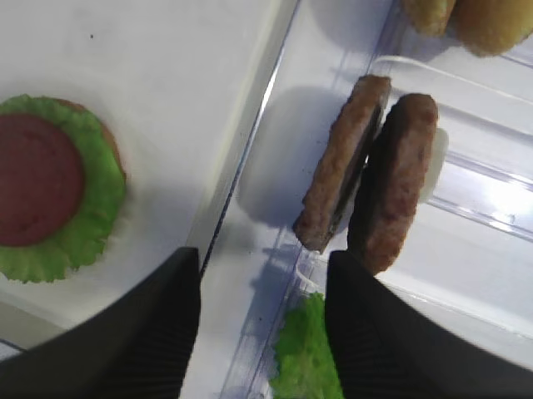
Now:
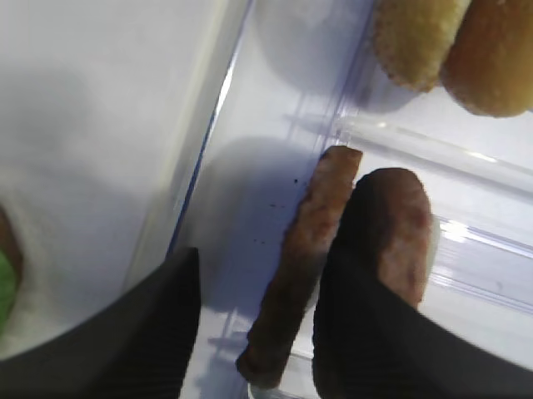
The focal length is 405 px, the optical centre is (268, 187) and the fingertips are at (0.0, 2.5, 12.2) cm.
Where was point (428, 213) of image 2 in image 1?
[436, 115]
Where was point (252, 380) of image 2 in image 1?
[303, 235]
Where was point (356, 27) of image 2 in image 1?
out of view
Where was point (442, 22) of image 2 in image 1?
out of view
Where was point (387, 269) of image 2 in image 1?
[404, 150]
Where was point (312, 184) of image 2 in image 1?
[352, 94]
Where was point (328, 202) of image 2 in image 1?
[363, 103]
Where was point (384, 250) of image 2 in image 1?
[403, 137]
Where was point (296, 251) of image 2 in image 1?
[339, 133]
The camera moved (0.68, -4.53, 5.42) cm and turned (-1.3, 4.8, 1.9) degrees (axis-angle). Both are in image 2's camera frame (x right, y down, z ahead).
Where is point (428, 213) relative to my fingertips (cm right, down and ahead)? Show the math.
Same point in image 1: (436, 115)
Lens distortion: small
Corrected for the turn = (436, 115) rotated by (1.3, -4.8, -1.9) degrees = (396, 103)
Parallax in y = 103 - 213 = -110 px
Pixels from centre = 103 - 187 = -84 px
Depth = (focal length · move down - pixels from centre · move ahead) / parallax = (405 · (-4.53) - (-84) · 5.42) / (-110) = (-1834.65 - (-455.28)) / (-110) = -1379.37 / (-110) = 12.5 cm
Right of the camera = (x - centre x) · depth / focal length = (428 - 268) · 12.5 / 405 = 4.9 cm
Down from the camera = (y - centre y) · depth / focal length = (213 - 187) · 12.5 / 405 = 0.8 cm
Offset = (right, down, depth) - fingertips = (4.9, 0.8, 12.5) - (0.0, 2.5, 12.2) = (4.9, -1.7, 0.3) cm
Would closing now pinch that exact spot? maybe
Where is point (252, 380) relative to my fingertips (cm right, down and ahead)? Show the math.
Same point in image 1: (303, 235)
Lens distortion: small
Corrected for the turn = (303, 235) rotated by (1.3, -4.8, -1.9) degrees = (270, 225)
Parallax in y = 225 - 380 = -155 px
Pixels from centre = 225 - 187 = 38 px
Depth = (focal length · move down - pixels from centre · move ahead) / parallax = (405 · (-4.53) - 38 · 5.42) / (-155) = (-1834.65 - 205.96) / (-155) = -2040.61 / (-155) = 13.2 cm
Right of the camera = (x - centre x) · depth / focal length = (252 - 268) · 13.2 / 405 = -0.5 cm
Down from the camera = (y - centre y) · depth / focal length = (380 - 187) · 13.2 / 405 = 6.3 cm
Offset = (right, down, depth) - fingertips = (-0.5, 6.3, 13.2) - (0.0, 2.5, 12.2) = (-0.5, 3.8, 1.0) cm
Would closing now pinch that exact spot? no
